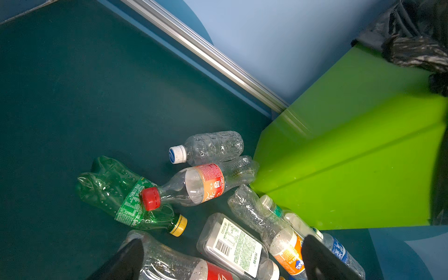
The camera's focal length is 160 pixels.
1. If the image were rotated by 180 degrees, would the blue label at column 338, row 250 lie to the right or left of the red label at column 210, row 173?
left
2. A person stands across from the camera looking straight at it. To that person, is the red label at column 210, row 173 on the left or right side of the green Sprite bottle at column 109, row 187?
left
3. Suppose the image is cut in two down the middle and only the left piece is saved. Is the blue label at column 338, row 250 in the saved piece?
no
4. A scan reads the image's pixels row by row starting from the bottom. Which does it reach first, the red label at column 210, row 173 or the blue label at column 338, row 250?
the blue label
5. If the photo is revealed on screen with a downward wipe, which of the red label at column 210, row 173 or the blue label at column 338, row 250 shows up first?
the red label
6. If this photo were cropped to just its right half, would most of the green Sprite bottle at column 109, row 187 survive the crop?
no
